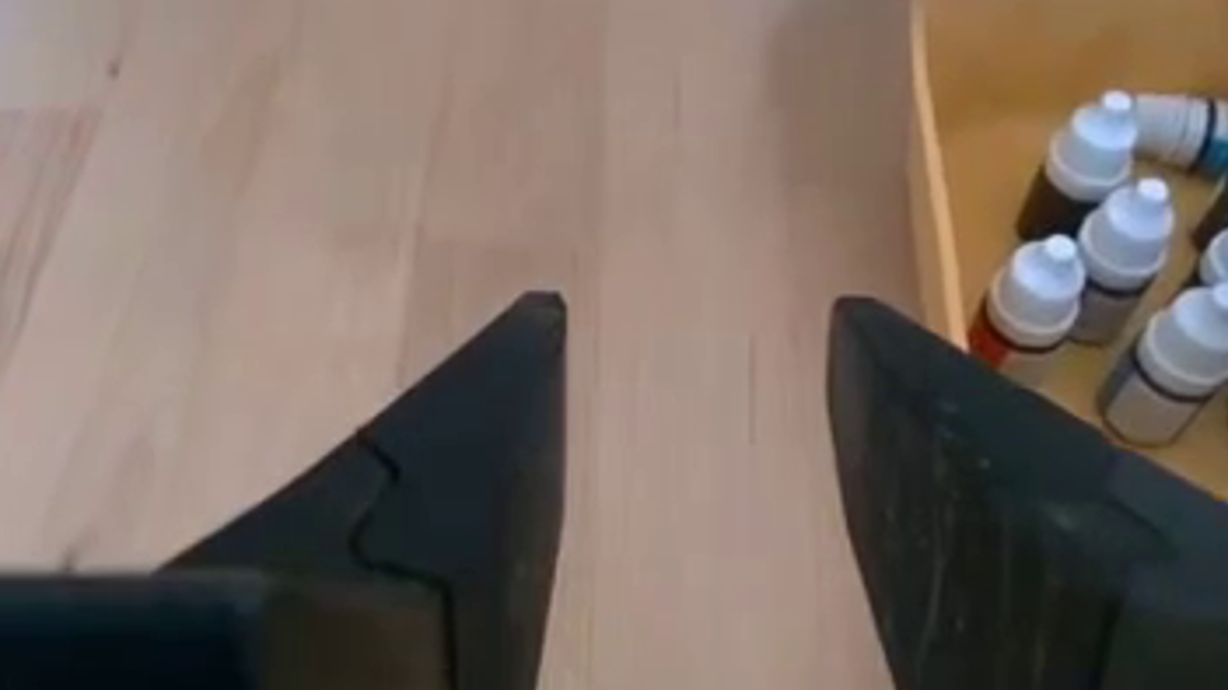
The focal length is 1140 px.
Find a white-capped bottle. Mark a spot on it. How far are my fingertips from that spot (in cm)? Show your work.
Where the fingertips would meet: at (715, 375), depth ≈ 10.9 cm
White-capped bottle: at (1030, 302), depth ≈ 22.6 cm
Ahead = object depth − fingertip depth = 22.6 − 10.9 = 11.7 cm
Right of the fingertips ≈ 7.4 cm
Down from the fingertips ≈ 0.6 cm
Total distance = √(ahead² + right² + down²) = √(11.7² + 7.4² + 0.6²) = 13.9 cm
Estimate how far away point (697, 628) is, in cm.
22.6
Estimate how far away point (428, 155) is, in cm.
30.4
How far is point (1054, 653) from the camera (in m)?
0.068
